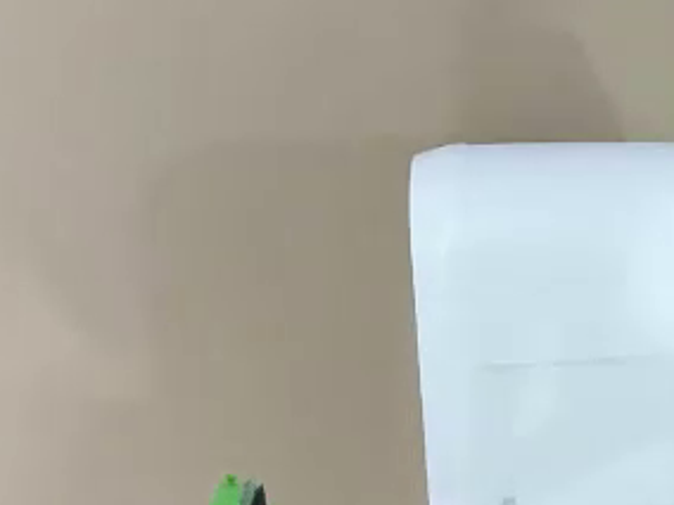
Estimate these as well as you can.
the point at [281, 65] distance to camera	19.9 cm.
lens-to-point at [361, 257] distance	20.0 cm.
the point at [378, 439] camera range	20.5 cm.
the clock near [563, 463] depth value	12.8 cm.
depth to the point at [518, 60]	18.9 cm.
